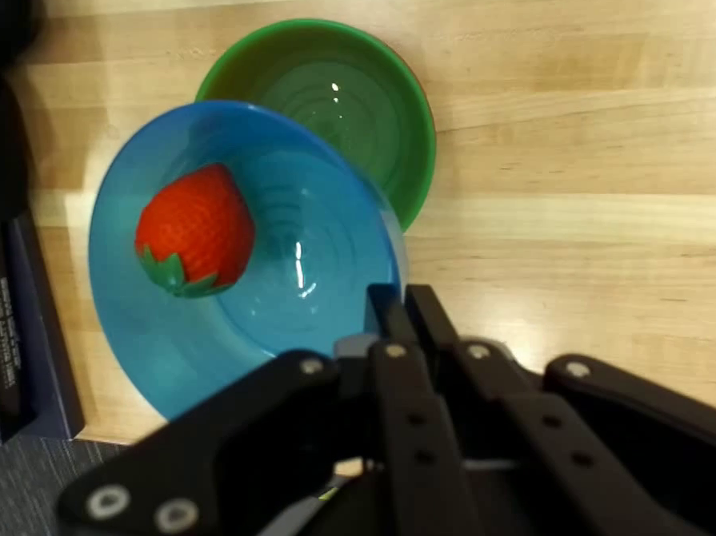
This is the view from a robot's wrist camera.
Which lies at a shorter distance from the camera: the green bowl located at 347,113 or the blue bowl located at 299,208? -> The blue bowl is the nearer one.
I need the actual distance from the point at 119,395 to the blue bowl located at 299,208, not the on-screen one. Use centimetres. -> Around 28.6 cm, point to point.
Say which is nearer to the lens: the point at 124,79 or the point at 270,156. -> The point at 270,156, I think.
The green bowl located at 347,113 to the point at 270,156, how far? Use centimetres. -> My estimate is 11.9 cm.
